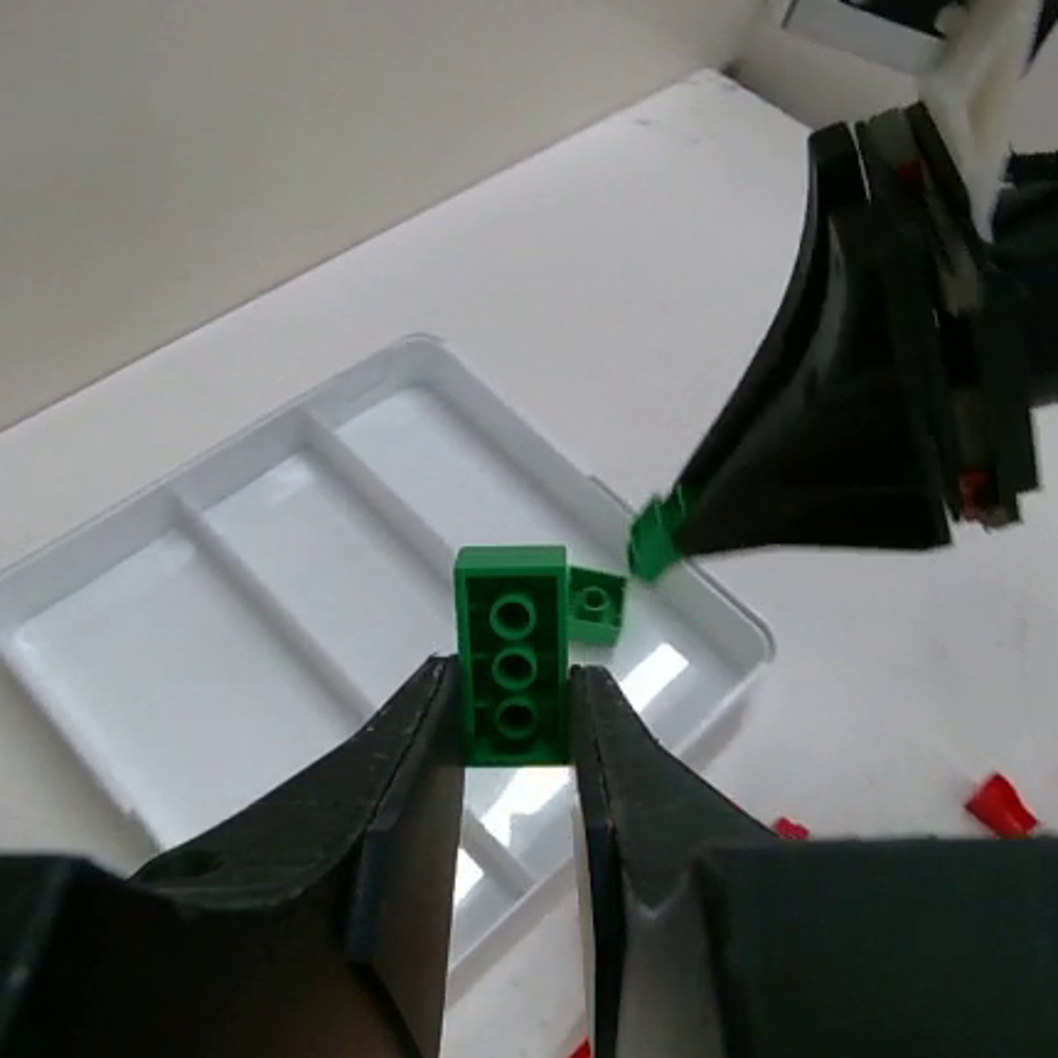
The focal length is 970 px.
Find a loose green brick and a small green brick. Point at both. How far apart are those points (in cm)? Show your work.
Loose green brick: pixel (599, 604), depth ≈ 48.3 cm
Small green brick: pixel (653, 542), depth ≈ 31.2 cm
Difference in the image plane ≈ 2.6 cm
Depth difference = 48.3 - 31.2 = 17.1 cm
Straight-line distance = √(difference in the image plane² + depth difference²) = √(2.6² + 17.1²) = 17.3 cm
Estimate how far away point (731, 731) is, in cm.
47.7
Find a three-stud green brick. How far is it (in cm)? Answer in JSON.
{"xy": [510, 650], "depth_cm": 13.6}
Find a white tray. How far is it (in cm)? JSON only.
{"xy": [200, 589], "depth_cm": 47.5}
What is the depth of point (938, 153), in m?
0.213
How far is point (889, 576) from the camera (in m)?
0.541
